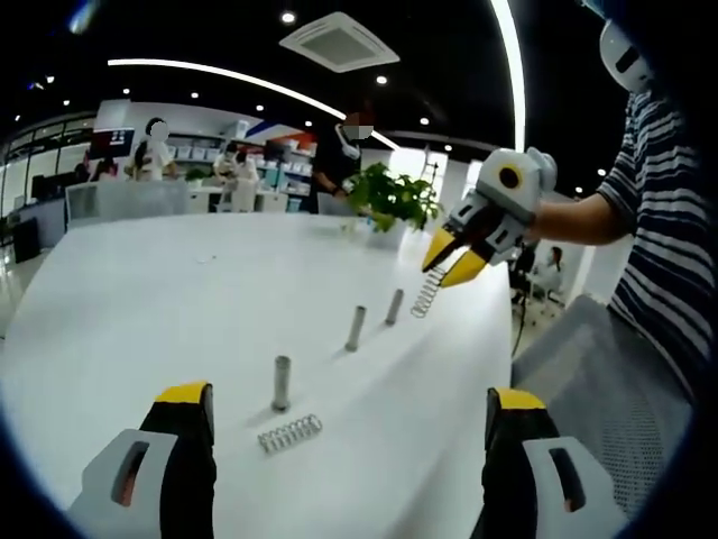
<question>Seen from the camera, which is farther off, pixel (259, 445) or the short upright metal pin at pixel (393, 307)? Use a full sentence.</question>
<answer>From the camera's viewpoint, the farther of pixel (259, 445) and the short upright metal pin at pixel (393, 307) is the short upright metal pin at pixel (393, 307).</answer>
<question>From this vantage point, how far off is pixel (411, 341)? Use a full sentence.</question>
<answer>Seen from the camera, pixel (411, 341) lies at a depth of 33.3 cm.</answer>
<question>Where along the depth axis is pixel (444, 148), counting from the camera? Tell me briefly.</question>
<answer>The z-distance from the camera to pixel (444, 148) is 401.4 cm.</answer>
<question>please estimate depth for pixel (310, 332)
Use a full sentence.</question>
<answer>From the look of it, pixel (310, 332) is 30.4 cm from the camera.</answer>
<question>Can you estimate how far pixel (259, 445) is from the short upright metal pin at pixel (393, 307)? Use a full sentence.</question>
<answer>The short upright metal pin at pixel (393, 307) and pixel (259, 445) sit about 26.9 cm from each other.</answer>
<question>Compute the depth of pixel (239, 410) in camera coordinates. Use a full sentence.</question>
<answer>The estimated depth of pixel (239, 410) from the camera is 16.6 cm.</answer>
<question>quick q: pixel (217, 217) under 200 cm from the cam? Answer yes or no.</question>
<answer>Yes.</answer>
